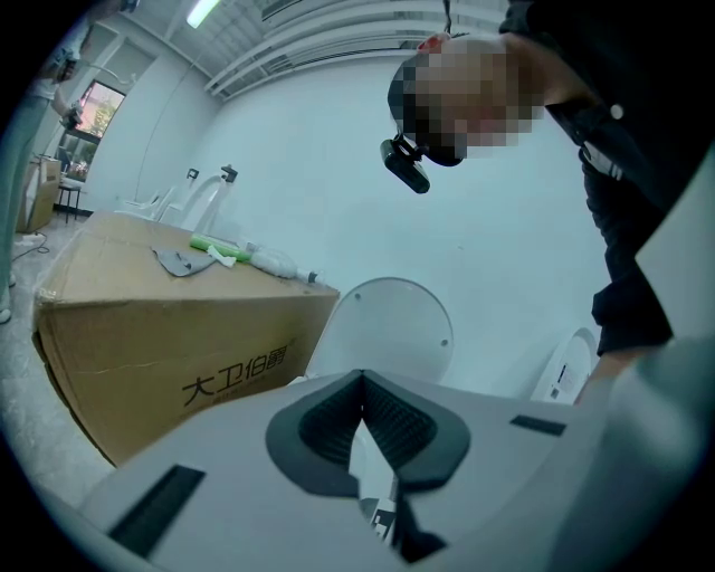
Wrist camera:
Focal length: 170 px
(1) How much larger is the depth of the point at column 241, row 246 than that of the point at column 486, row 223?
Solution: about 98 millimetres
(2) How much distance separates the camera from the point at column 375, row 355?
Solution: about 456 millimetres
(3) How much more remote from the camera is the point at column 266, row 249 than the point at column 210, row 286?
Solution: about 333 millimetres
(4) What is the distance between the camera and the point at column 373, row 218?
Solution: about 694 millimetres
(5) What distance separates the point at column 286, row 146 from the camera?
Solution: about 892 millimetres
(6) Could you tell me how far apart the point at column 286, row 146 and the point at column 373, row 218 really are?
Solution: about 875 millimetres
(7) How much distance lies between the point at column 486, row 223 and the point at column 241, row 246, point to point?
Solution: about 1037 millimetres
